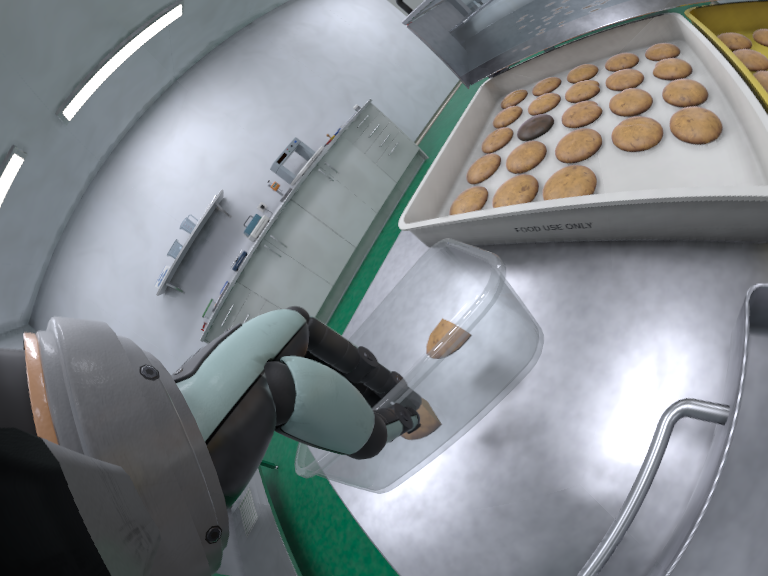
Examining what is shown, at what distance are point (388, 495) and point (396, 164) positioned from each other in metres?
2.895

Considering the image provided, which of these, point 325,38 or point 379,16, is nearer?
point 325,38

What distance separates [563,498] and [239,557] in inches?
88.79

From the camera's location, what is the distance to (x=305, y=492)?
4.774 ft

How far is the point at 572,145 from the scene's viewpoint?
257 millimetres

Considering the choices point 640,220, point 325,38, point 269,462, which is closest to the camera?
point 640,220

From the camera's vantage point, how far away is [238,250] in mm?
2562

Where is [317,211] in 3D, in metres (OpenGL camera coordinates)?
(-0.565, 0.650, -2.367)

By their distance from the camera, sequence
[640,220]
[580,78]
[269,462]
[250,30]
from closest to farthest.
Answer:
[640,220] → [580,78] → [269,462] → [250,30]

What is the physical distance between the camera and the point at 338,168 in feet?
7.974

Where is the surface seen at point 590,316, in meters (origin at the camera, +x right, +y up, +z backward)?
(0.156, -0.022, -0.181)

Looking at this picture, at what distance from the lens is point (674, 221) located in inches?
5.02

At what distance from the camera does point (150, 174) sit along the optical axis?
2.009 metres

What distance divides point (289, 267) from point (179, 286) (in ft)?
3.847

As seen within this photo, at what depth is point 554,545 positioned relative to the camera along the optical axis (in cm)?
10.6

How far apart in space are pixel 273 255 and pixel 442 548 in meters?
2.297

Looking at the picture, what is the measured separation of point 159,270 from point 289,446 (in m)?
1.969

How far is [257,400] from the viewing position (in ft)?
0.199

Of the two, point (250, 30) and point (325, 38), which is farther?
point (325, 38)

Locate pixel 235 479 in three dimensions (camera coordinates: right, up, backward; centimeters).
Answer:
(-3.2, -4.1, -4.7)

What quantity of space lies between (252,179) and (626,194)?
118.85 inches

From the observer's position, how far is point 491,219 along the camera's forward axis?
0.265m

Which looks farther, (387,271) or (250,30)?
(250,30)
